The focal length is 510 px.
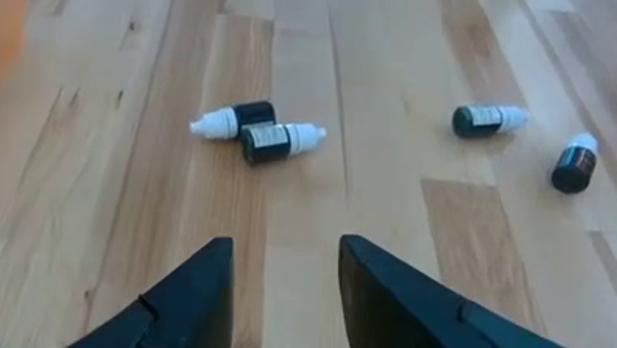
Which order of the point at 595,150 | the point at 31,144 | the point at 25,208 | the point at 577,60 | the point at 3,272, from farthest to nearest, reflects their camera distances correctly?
the point at 577,60 → the point at 595,150 → the point at 31,144 → the point at 25,208 → the point at 3,272

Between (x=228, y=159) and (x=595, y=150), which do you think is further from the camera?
(x=595, y=150)

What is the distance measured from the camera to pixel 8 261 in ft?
0.713

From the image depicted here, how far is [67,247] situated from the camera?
22.8 cm

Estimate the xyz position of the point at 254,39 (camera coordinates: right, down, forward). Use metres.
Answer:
(-0.040, -0.097, 0.363)

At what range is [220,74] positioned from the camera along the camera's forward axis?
0.332 metres

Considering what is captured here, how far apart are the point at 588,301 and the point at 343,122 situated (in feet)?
0.524

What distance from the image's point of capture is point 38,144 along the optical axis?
0.868 feet

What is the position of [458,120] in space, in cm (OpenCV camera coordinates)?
(9.2, -3.3, 32.8)

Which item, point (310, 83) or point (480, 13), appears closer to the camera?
point (310, 83)

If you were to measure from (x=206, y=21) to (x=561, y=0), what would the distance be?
32.4cm

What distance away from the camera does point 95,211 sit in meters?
0.244

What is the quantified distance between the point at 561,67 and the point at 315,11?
19.1 centimetres

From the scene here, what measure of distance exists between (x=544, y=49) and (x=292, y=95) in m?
0.220

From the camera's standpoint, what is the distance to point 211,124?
10.98 inches

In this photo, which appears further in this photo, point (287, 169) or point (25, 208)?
point (287, 169)

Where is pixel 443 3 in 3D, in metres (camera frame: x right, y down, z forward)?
(0.112, -0.144, 0.444)

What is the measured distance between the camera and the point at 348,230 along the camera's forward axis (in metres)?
0.268

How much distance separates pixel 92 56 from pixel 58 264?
0.517ft

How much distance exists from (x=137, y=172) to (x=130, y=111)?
0.049 meters

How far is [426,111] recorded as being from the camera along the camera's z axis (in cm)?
34.3

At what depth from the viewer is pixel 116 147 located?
274mm

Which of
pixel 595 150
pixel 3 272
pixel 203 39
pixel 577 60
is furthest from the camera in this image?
pixel 577 60
